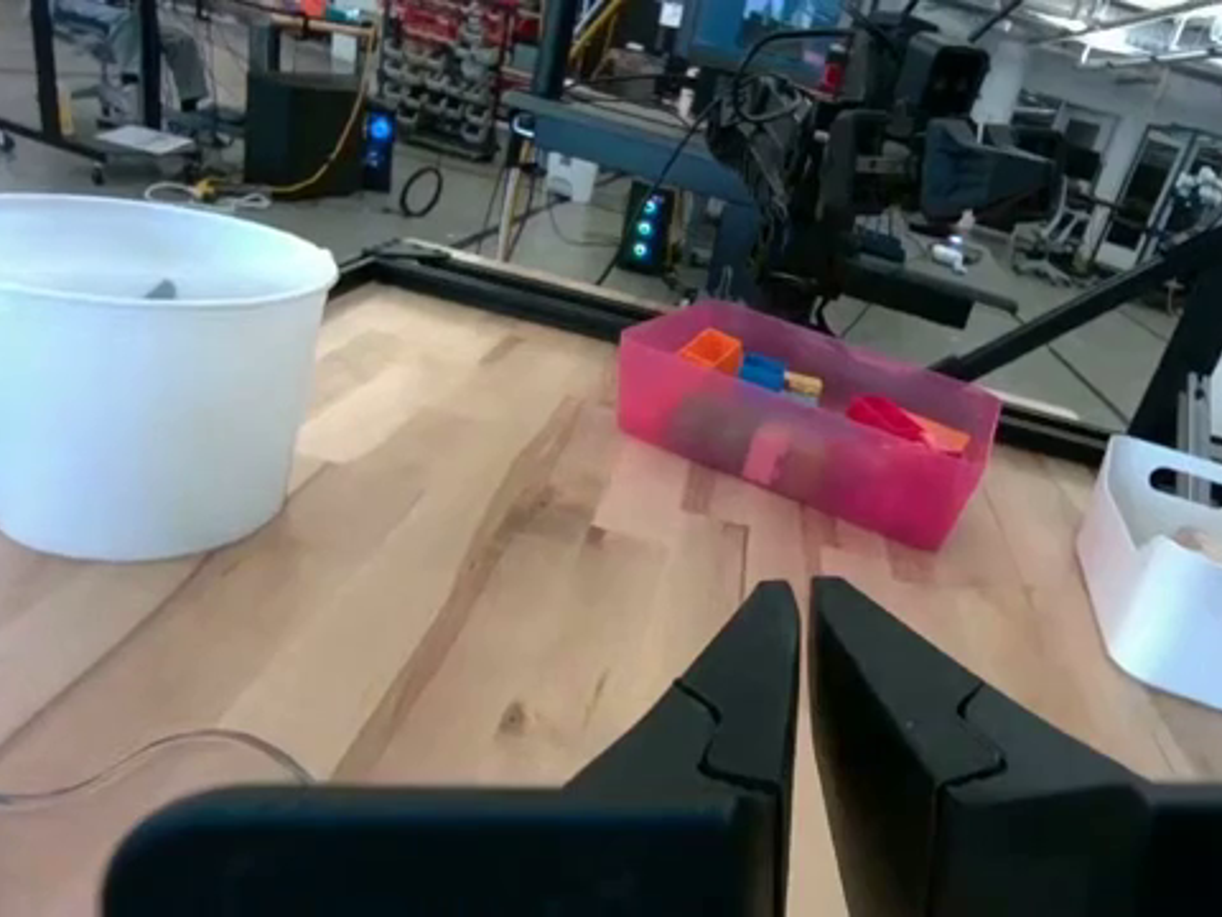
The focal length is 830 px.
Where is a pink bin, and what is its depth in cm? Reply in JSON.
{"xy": [866, 475], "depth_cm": 52.1}
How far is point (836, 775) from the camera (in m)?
0.090
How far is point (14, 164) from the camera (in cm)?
327.8
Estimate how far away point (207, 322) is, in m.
0.297
